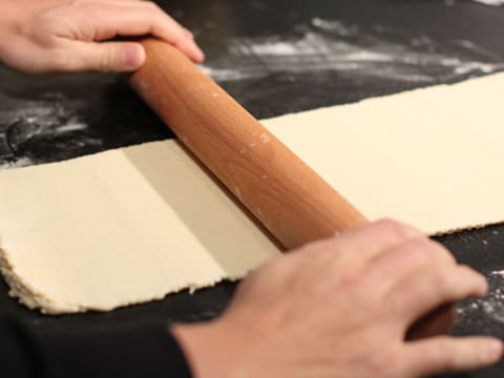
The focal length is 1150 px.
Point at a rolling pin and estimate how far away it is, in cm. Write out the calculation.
Location: (250, 159)
Edges: (143, 42), (442, 332)
Span in the image = √((442 − 143)² + (332 − 42)²) = 417 px
True span ≈ 29.0 cm
Depth = focal length × true span / span in the image = 1150 × 29.0 / 417 = 80.0 cm
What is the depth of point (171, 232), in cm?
78.3
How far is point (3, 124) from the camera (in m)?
0.94
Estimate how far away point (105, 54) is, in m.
0.93
